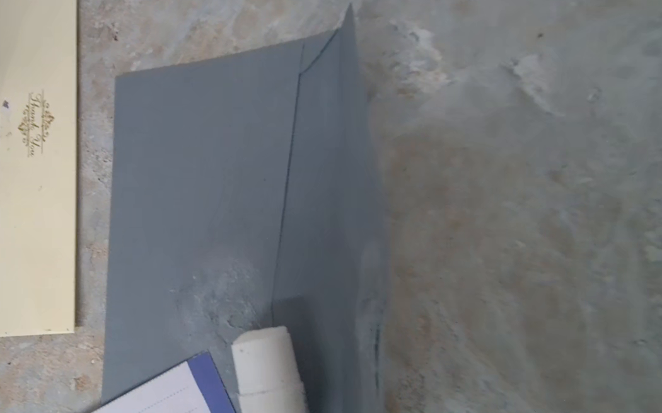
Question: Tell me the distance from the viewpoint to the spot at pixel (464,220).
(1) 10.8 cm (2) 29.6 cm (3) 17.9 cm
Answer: 3

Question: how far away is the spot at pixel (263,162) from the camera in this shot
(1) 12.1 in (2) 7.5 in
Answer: 2

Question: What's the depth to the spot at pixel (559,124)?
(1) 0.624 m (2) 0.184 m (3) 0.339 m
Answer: 2

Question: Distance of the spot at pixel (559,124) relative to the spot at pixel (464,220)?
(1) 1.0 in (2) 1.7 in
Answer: 2

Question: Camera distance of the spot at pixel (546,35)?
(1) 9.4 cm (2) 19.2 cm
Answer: 2

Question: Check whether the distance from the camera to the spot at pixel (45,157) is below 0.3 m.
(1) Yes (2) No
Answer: 1

